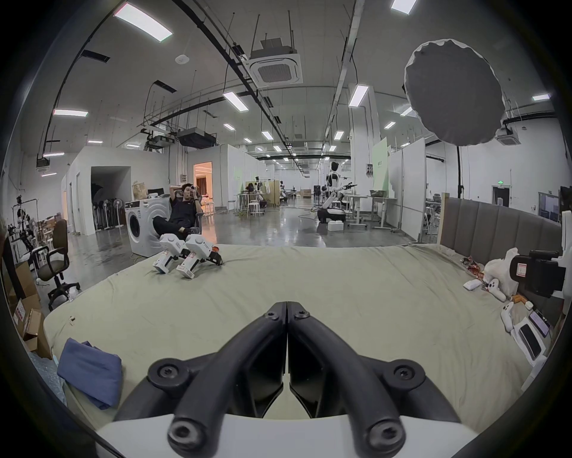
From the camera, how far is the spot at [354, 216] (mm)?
4204 mm
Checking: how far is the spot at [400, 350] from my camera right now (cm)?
26.6 cm
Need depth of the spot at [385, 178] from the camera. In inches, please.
129.4 in
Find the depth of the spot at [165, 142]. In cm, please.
526.6 cm
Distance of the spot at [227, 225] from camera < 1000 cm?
Yes
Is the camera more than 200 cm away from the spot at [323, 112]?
Yes
